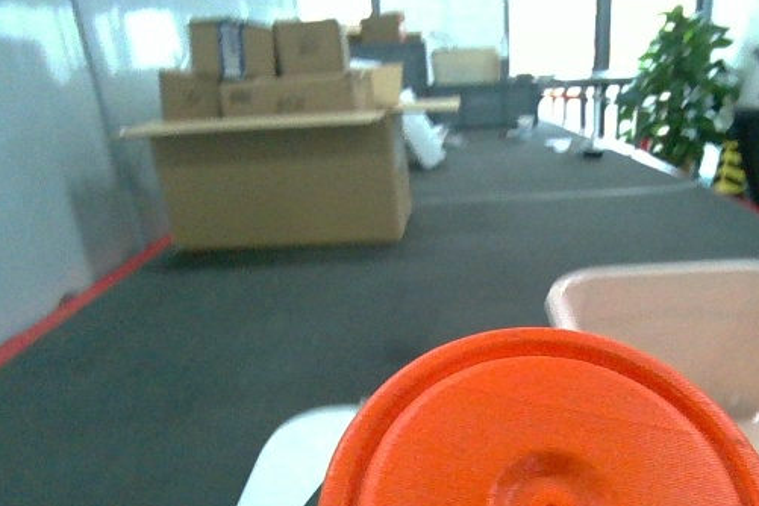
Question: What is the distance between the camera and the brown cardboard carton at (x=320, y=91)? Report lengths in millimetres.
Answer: approximately 1104 millimetres

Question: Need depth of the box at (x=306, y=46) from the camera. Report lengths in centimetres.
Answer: approximately 110.8 centimetres

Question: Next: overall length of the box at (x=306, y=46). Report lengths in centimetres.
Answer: approximately 13.3 centimetres

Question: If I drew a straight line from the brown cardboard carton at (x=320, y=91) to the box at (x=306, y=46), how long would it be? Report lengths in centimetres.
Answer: approximately 9.0 centimetres

